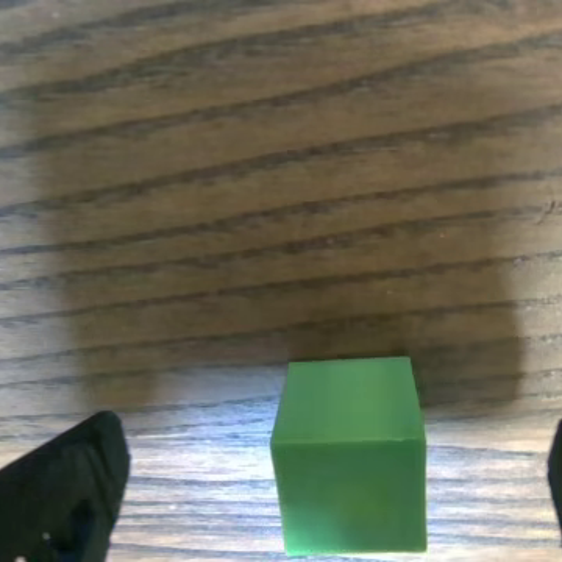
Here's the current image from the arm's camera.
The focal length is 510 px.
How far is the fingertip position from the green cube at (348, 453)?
Around 0.6 in.
